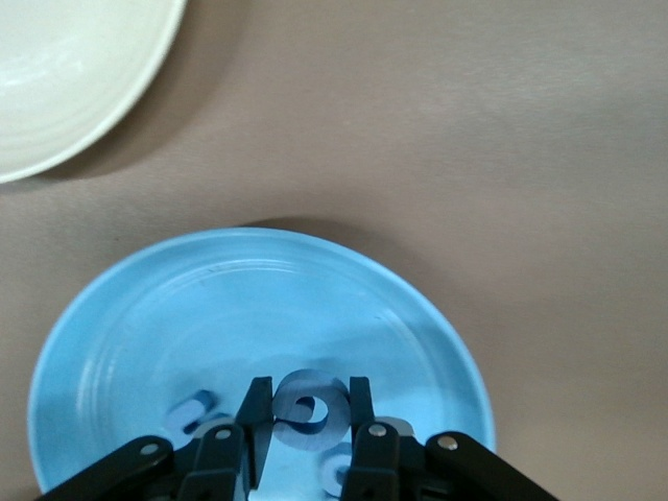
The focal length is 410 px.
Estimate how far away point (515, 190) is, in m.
0.17
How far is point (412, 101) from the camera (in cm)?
16.5
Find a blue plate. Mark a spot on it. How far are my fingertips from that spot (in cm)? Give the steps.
Where the fingertips would meet: at (309, 399), depth ≈ 16.4 cm
Blue plate: at (210, 310), depth ≈ 18.1 cm
Ahead = object depth − fingertip depth = 18.1 − 16.4 = 1.7 cm
Right of the fingertips ≈ -4.6 cm
Down from the fingertips ≈ -3.4 cm
Distance = √(ahead² + right² + down²) = √(1.7² + (-4.6)² + (-3.4)²) = 6.0 cm
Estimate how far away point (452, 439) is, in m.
0.11
